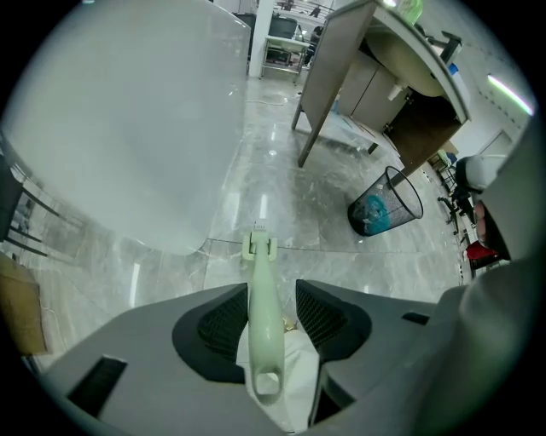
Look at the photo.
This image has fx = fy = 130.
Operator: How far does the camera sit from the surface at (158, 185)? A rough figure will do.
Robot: 17 centimeters
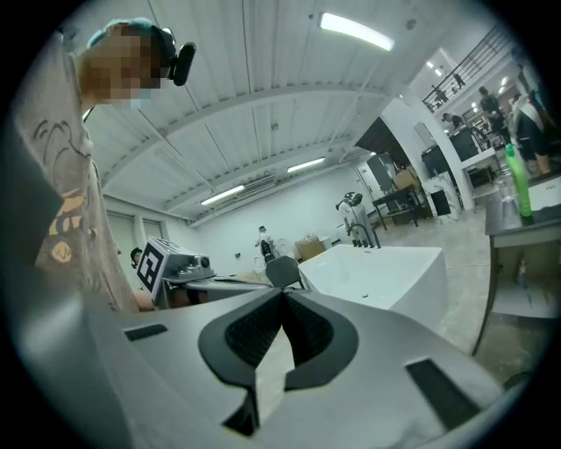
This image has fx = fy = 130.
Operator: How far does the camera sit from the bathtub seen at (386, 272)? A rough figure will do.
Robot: 96 centimeters
